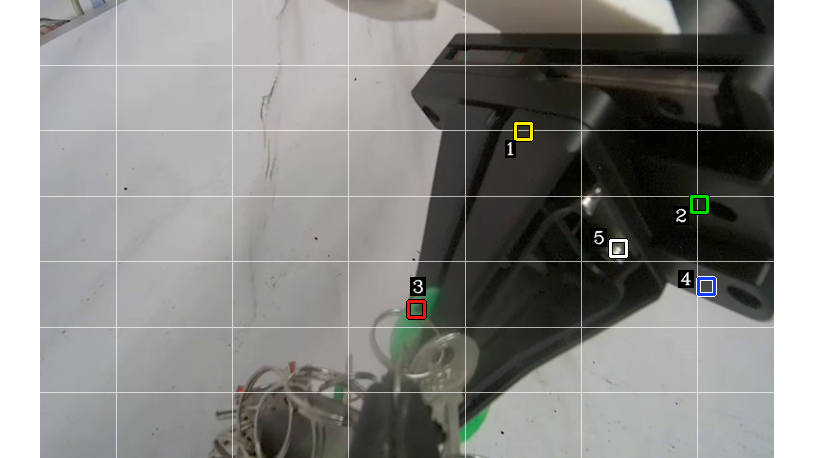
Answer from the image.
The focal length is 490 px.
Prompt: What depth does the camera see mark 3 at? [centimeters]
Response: I'd say 13 cm.

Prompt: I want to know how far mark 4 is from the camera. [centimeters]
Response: Its depth is about 13 cm.

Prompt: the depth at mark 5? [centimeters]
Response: Somewhere near 13 cm.

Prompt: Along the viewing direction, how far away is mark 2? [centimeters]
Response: I'd estimate 12 cm.

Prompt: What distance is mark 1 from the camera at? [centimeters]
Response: I'd estimate 12 cm.

